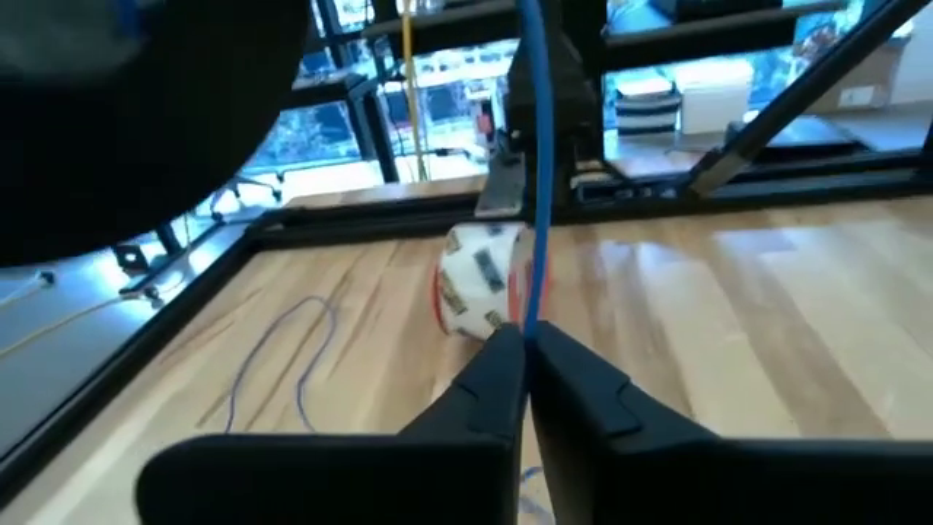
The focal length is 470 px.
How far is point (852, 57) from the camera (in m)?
0.38
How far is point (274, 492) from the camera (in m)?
0.04
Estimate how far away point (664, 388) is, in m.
0.30
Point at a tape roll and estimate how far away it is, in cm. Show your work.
Pixel: (481, 286)
Edges: (477, 337), (485, 224)
Size in the image = √((485 - 477)² + (337 - 224)²) = 113 px
True size ≈ 7.8 cm
Depth = focal length × true size / size in the image = 470 × 7.8 / 113 = 32.4 cm
